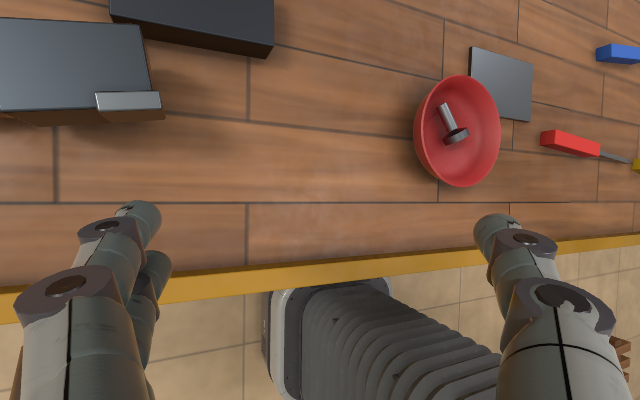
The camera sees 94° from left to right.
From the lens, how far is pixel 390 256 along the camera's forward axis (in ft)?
1.286

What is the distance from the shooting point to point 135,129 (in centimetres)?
28.6

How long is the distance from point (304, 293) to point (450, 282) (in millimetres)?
1011

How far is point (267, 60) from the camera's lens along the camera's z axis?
0.334 meters

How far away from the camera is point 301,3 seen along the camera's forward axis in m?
0.348

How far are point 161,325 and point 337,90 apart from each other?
1085 mm

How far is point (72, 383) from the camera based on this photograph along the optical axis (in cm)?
4.4

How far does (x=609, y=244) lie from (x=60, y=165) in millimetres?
905

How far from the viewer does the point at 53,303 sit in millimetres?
61

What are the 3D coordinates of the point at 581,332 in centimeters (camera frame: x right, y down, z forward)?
(5.6, 2.8, 6.3)

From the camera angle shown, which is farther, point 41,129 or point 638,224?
point 638,224

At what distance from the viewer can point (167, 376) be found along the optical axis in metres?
1.083

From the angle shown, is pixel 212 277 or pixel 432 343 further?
pixel 432 343

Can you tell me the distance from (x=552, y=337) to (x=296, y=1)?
1.282 ft

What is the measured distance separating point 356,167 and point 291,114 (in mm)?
107

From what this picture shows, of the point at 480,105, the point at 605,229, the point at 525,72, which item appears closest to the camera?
the point at 480,105

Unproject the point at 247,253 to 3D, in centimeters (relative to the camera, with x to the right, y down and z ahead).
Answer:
(-8.2, 6.0, 33.5)

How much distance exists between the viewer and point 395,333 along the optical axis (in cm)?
71.4

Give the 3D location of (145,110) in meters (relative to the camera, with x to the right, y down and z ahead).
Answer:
(-0.125, -0.064, 0.213)

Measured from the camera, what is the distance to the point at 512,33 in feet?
1.640

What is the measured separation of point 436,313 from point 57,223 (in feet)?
5.609

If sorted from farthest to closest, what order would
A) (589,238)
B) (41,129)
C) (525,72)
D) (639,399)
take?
(639,399) > (589,238) > (525,72) > (41,129)

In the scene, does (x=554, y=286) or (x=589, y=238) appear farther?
(x=589, y=238)
